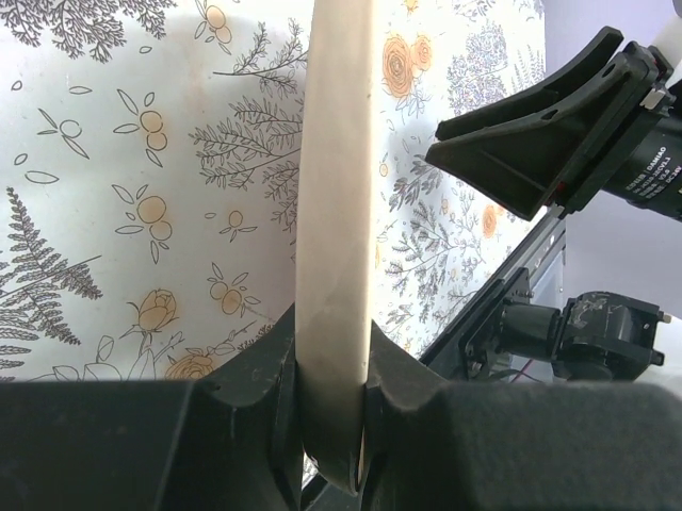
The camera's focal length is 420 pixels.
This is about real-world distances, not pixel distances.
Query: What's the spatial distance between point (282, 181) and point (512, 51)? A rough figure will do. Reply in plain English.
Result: My estimate is 38 cm.
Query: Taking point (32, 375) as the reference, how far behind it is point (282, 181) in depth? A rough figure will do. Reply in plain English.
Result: About 8 cm.
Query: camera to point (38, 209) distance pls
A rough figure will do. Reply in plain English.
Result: 15 cm.
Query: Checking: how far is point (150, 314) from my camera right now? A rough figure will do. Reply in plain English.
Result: It's about 18 cm away.
